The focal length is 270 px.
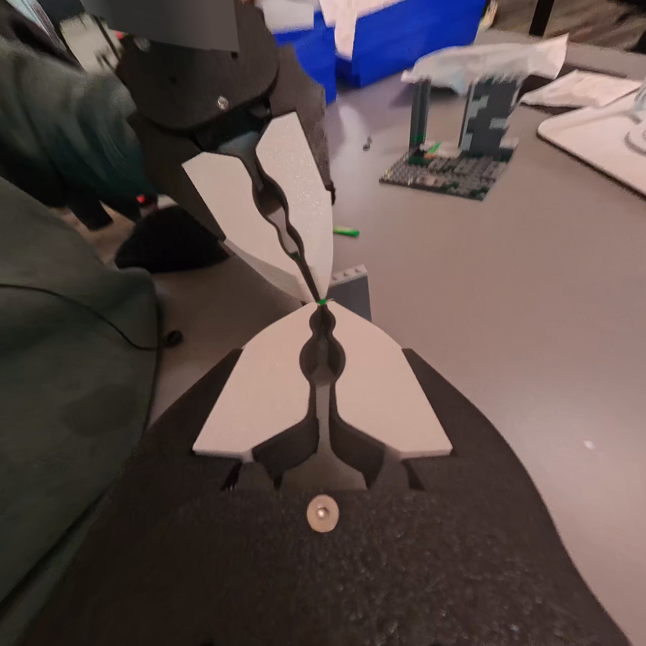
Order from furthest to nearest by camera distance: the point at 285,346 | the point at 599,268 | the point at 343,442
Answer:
the point at 599,268 > the point at 285,346 > the point at 343,442

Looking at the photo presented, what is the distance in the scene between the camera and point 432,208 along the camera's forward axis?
303mm

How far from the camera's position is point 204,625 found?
38 millimetres

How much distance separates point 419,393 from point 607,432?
0.166m

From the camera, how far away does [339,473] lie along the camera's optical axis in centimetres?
17.5

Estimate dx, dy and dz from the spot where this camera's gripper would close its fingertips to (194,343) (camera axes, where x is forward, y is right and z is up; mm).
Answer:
(120, -125, -29)

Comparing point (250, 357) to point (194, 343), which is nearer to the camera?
point (250, 357)

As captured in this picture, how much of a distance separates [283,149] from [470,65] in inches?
18.43

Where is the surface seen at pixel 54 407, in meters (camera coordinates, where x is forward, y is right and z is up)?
(0.161, -0.159, -0.050)

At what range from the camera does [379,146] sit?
406 millimetres

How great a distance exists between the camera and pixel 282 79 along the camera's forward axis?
0.133 m

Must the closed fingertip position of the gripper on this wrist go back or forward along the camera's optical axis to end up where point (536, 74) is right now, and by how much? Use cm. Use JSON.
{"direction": "forward", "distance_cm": 28.5}

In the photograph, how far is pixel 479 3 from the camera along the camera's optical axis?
1.696 feet

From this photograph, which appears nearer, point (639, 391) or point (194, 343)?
point (639, 391)

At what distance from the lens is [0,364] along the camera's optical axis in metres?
0.147

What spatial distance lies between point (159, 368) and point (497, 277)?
1.038ft

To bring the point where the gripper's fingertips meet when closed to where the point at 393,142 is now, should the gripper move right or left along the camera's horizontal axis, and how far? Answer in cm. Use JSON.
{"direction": "right", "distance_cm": 10.5}

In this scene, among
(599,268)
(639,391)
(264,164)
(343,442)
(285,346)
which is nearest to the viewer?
(343,442)

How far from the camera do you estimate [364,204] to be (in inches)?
13.16

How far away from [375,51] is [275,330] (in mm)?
669

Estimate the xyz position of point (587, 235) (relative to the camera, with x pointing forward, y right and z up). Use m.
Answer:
(0.240, 0.234, 0.077)

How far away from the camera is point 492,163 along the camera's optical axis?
0.315 m

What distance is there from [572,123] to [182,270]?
50.9cm

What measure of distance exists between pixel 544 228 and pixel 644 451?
7.63 inches

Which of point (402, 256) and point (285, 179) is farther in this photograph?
point (402, 256)

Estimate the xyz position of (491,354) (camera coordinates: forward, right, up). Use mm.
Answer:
(199, 124, -23)

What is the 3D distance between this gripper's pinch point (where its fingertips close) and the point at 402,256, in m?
0.161
